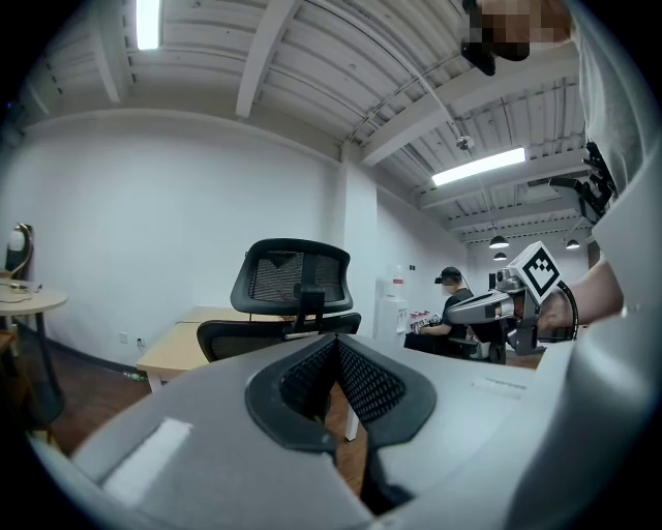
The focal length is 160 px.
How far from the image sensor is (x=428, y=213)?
130.06 inches

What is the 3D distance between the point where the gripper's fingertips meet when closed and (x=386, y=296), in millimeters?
2002

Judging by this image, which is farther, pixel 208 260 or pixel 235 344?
pixel 208 260

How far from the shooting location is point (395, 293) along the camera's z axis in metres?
1.904

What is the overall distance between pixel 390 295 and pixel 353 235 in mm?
920

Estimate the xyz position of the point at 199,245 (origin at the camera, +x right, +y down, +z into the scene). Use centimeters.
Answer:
(-113.5, -12.6, 108.9)

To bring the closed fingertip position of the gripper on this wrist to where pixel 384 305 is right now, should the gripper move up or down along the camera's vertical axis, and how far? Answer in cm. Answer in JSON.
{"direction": "down", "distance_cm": 51.5}

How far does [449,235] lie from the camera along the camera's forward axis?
161.34 inches

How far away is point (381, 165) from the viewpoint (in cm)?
232.3

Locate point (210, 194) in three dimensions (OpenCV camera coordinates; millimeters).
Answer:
(-1096, -598, 1130)

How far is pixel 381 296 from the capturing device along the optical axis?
6.606ft

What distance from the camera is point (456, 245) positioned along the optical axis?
445.5 centimetres

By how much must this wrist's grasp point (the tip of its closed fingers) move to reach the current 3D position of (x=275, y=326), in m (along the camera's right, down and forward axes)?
(-0.144, 0.104, 0.235)

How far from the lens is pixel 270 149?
143.1cm

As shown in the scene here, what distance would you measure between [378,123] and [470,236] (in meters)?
4.624

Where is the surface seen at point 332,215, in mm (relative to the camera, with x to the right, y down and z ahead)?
(-3, -546, 1859)

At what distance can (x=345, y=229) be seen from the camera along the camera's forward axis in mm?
1665

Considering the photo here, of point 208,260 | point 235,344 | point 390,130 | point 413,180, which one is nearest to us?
point 235,344

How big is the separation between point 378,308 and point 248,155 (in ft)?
7.580

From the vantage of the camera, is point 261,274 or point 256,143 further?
point 256,143

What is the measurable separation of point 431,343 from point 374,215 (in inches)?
61.80

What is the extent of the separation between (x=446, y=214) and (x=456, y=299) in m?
3.515

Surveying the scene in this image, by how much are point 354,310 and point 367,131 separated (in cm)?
222.2

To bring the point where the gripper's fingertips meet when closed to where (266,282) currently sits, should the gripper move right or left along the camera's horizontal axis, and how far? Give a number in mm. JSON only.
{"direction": "left", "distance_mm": 164}

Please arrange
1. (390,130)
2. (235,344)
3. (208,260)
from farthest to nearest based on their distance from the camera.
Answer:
(390,130) > (208,260) > (235,344)

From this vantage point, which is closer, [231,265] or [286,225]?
[231,265]

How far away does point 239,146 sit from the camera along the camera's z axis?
1.245 meters
